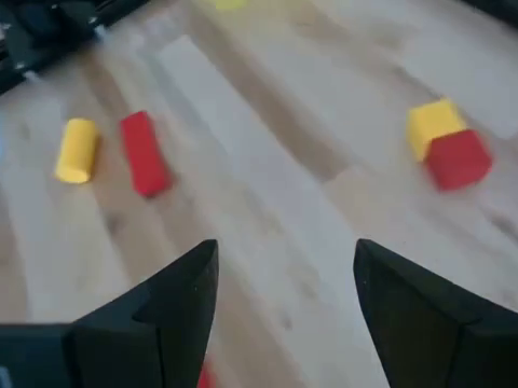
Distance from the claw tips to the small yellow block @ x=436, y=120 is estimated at 214 mm.
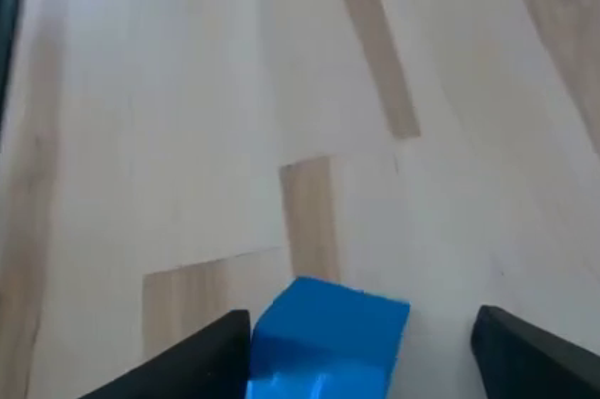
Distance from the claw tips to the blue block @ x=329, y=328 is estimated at 20 mm.
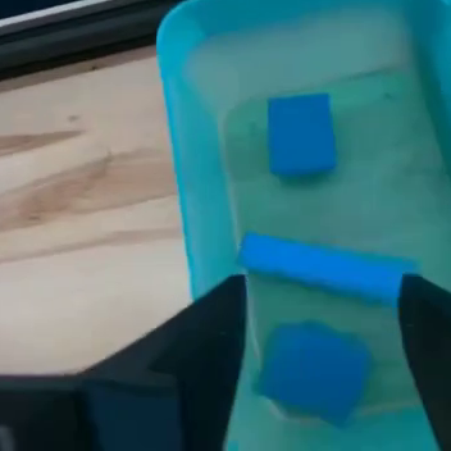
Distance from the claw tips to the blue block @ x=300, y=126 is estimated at 127 mm.
